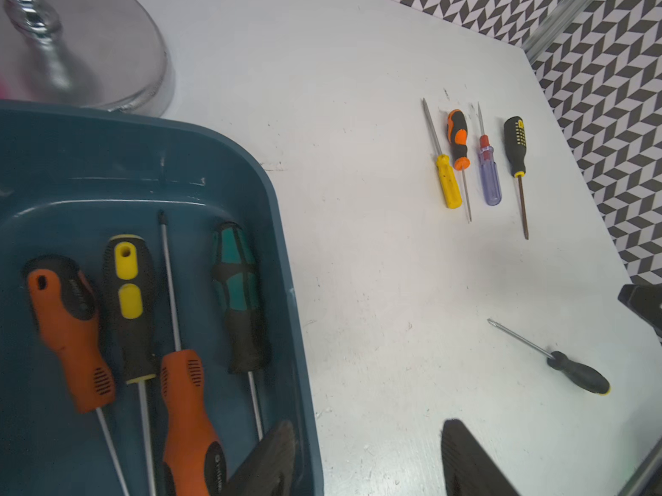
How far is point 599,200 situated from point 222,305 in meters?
0.741

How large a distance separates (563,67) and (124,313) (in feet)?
2.827

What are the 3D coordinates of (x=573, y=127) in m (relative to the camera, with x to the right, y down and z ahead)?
(0.526, -0.244, 0.591)

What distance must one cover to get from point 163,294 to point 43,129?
10.1cm

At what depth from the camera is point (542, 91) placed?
582mm

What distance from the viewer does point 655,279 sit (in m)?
0.488

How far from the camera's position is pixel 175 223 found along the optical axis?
223 millimetres

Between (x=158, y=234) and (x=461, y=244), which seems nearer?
(x=158, y=234)

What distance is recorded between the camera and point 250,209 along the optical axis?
0.216 meters

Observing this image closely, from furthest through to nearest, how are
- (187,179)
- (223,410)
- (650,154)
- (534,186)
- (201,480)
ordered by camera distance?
(650,154), (534,186), (187,179), (223,410), (201,480)

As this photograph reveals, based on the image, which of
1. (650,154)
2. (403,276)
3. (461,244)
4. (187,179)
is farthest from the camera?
(650,154)

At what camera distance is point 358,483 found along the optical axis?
0.679 ft

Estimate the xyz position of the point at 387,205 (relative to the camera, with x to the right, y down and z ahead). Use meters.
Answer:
(0.066, -0.043, 0.318)

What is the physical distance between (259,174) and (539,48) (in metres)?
0.773

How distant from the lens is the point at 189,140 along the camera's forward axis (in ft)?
0.622

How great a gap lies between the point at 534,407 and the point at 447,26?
23.57 inches

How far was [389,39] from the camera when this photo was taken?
0.439m

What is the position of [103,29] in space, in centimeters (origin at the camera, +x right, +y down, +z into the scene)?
(-17.7, -15.9, 25.1)

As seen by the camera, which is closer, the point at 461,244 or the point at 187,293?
the point at 187,293

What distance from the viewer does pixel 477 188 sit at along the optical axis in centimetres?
39.0

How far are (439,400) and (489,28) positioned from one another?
674mm

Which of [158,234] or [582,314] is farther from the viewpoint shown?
[582,314]

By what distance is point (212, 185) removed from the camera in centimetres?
22.0
